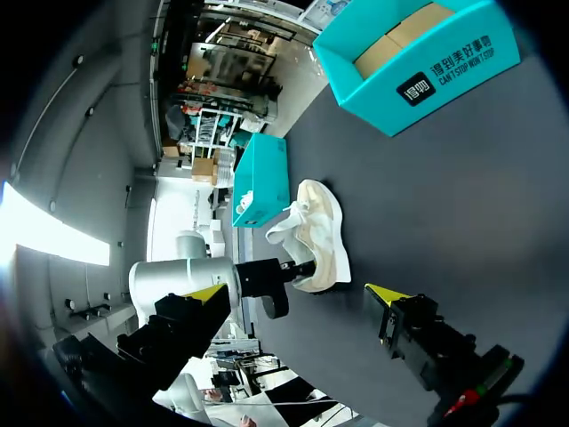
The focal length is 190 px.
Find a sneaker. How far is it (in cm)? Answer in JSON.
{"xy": [308, 235], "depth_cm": 38.9}
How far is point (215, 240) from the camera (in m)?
2.08
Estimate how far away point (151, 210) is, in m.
3.93
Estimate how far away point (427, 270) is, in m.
0.24
